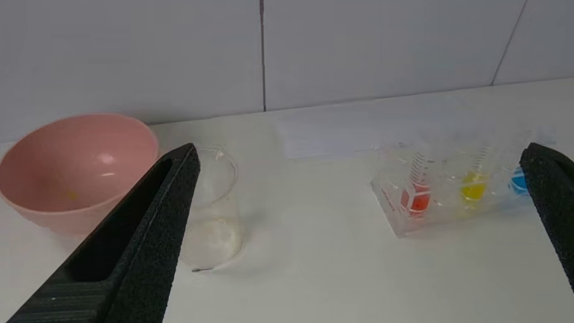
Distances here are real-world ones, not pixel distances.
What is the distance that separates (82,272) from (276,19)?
49.1cm

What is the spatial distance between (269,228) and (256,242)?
2.4 centimetres

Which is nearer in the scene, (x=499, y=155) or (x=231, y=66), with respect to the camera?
(x=499, y=155)

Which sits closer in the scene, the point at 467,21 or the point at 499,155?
the point at 499,155

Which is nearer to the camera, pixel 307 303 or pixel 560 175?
pixel 560 175

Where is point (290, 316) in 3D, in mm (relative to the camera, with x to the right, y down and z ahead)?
(4, 150, 392)

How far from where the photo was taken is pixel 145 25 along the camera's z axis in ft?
1.631

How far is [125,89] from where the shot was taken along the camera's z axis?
0.547 metres

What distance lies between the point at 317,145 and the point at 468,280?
0.258 m

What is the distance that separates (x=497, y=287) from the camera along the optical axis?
16.04 inches

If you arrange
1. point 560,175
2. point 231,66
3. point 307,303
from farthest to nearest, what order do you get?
1. point 231,66
2. point 307,303
3. point 560,175

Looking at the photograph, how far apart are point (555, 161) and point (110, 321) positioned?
0.107 metres

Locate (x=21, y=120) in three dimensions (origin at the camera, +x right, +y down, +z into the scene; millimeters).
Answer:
(-330, -51, 545)

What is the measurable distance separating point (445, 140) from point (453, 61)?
0.496 ft

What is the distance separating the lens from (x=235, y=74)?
1.864 ft

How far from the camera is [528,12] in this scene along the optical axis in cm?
59.8

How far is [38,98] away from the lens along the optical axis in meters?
0.529

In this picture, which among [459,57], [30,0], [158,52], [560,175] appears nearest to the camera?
[560,175]

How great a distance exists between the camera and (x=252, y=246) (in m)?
0.450

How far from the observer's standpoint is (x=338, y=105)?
62.8 centimetres

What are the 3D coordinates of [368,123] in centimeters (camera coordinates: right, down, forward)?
(12.2, -5.7, 59.7)

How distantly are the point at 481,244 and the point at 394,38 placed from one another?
1.024 feet

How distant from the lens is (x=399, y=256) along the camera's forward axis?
17.24 inches
